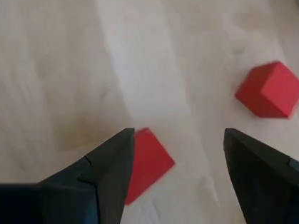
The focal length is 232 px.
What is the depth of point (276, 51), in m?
0.20
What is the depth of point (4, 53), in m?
0.14
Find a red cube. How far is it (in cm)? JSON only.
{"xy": [270, 90], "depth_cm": 15.5}
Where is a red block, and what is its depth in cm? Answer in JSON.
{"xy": [151, 159], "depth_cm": 13.8}
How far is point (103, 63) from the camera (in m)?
0.16
